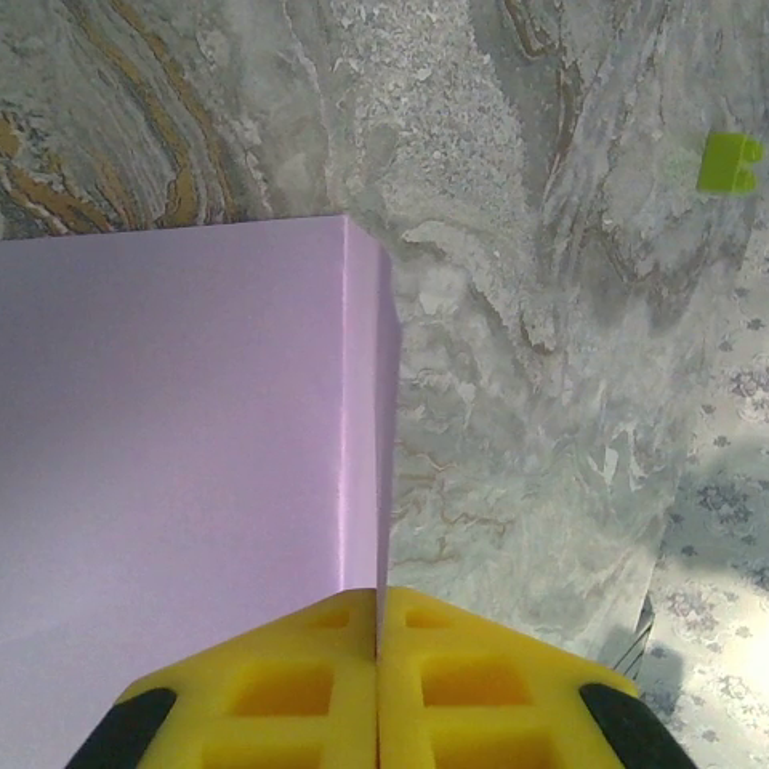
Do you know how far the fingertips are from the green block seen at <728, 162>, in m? about 0.364 m
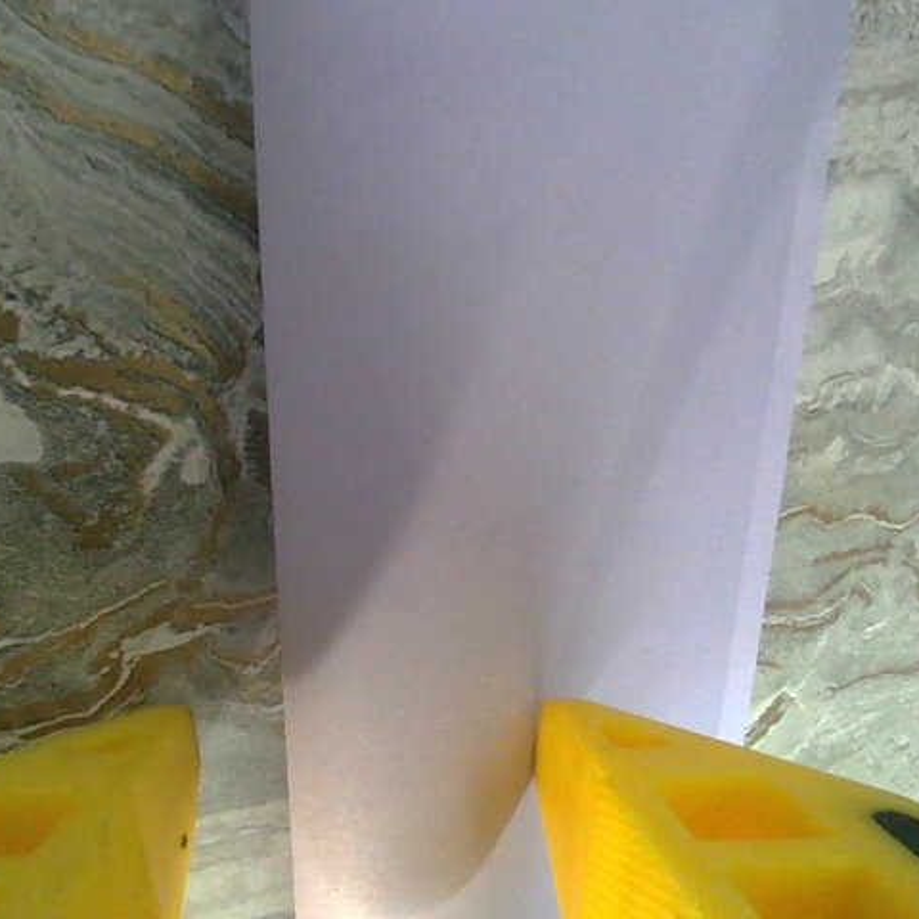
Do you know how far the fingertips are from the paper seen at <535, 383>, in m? about 0.050 m
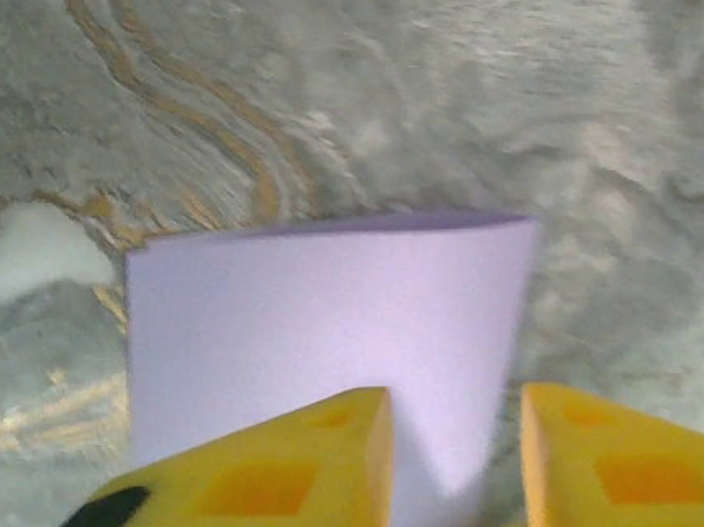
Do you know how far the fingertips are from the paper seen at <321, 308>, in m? about 0.065 m
